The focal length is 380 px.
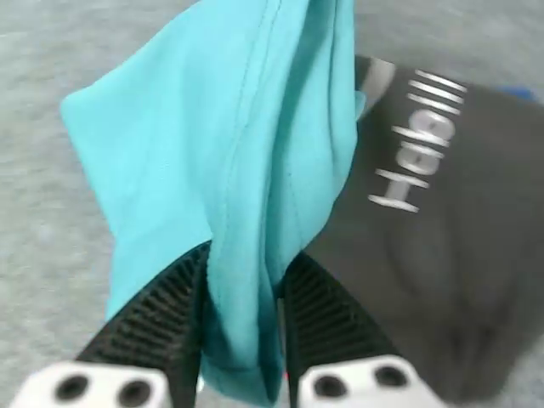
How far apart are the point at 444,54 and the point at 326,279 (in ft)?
0.590

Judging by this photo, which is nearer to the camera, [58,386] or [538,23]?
[58,386]

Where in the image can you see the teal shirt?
(196, 137)

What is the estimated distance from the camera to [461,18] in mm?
224

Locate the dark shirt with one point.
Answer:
(442,256)

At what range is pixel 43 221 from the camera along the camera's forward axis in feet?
0.755

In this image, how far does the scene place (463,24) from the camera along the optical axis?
22.5 centimetres

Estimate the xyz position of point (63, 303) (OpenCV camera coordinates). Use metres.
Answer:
(-0.124, 0.063, 0.236)

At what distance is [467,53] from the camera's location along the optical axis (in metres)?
0.227

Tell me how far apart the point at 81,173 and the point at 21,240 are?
5.5 centimetres

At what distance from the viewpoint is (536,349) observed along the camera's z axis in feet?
0.824

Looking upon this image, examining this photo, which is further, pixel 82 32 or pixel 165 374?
pixel 82 32

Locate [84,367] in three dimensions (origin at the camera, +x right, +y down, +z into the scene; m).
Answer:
(-0.036, 0.033, 0.077)

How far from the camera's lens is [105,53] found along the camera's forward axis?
0.724 ft

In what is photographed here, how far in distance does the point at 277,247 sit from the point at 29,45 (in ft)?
0.649

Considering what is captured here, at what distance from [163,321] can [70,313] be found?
177 mm

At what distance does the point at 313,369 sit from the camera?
8.2cm

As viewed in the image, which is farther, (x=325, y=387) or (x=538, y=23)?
(x=538, y=23)

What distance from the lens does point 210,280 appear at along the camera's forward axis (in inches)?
4.63
